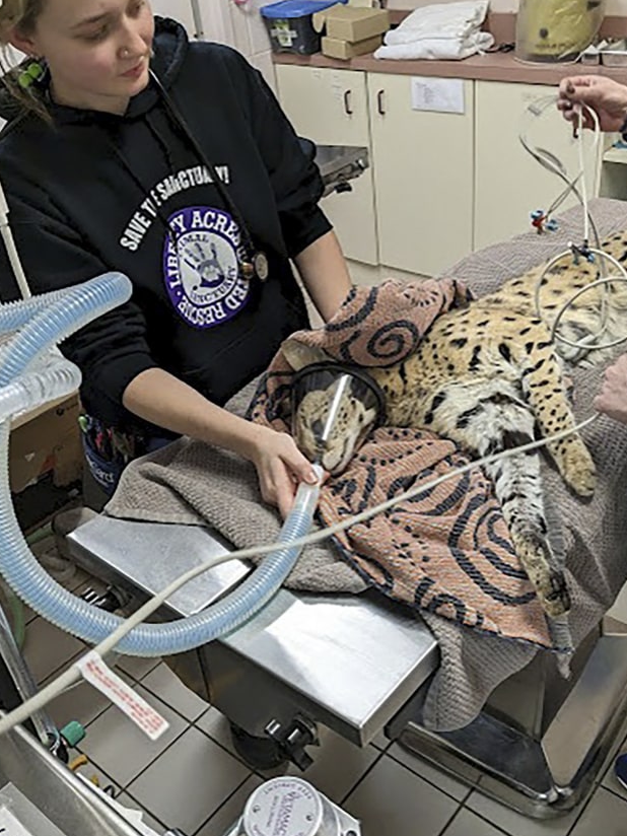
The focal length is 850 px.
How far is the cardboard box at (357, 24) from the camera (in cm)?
337.1
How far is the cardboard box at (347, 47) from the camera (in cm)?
338.3
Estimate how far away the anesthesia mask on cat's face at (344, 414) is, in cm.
130.0
